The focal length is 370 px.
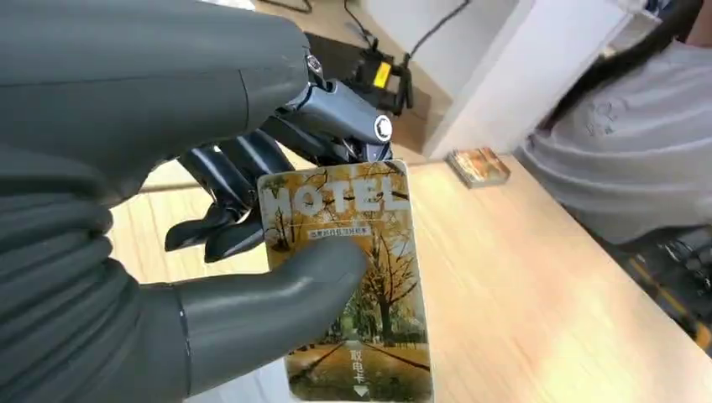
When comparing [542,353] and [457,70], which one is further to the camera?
[457,70]

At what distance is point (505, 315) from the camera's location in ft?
1.148

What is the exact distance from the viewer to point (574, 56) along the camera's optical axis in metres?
0.449

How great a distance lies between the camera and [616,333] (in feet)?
1.321

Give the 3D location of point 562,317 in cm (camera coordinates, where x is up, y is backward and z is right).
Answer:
(-12.1, -38.2, 22.0)

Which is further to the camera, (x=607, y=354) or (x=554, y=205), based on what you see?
(x=554, y=205)

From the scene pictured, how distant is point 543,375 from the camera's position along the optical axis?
1.030ft

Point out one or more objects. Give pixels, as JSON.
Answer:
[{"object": "card", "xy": [388, 290]}]

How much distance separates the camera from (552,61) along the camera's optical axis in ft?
1.426

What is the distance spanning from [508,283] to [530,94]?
0.253 meters

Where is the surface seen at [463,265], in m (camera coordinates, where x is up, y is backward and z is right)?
(-0.064, -0.375, 0.111)

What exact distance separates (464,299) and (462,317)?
0.075ft

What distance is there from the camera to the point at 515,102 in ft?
1.555

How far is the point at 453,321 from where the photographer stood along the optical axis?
12.54 inches

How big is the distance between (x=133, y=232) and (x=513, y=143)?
52.8cm

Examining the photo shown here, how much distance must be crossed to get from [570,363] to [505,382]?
0.305 feet

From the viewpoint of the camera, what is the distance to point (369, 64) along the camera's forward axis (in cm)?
44.3
